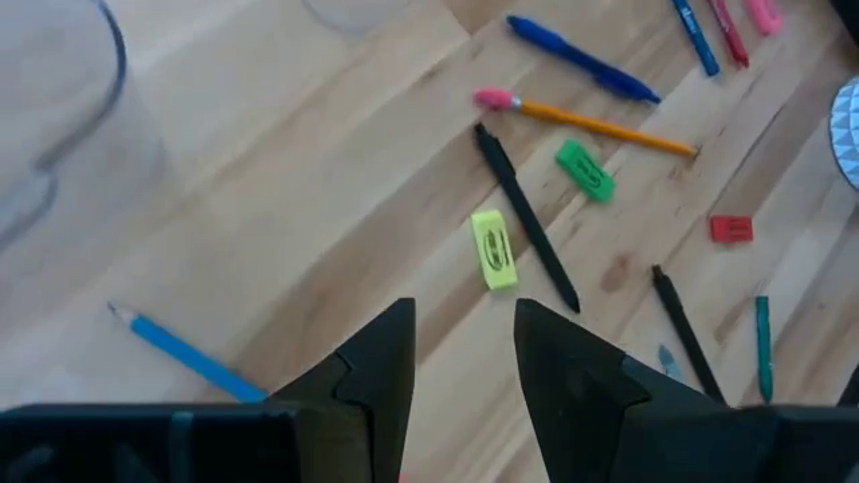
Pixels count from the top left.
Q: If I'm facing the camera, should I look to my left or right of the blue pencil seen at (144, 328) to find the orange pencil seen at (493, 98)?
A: left
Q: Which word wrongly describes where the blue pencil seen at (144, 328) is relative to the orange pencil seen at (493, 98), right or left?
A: right
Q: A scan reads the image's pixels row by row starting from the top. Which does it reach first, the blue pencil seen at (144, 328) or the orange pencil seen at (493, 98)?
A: the orange pencil
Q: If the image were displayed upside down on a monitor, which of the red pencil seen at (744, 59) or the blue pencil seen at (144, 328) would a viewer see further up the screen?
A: the blue pencil
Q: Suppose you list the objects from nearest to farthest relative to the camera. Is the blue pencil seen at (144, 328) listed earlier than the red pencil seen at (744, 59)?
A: yes
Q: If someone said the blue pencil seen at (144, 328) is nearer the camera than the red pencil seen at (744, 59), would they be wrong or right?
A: right
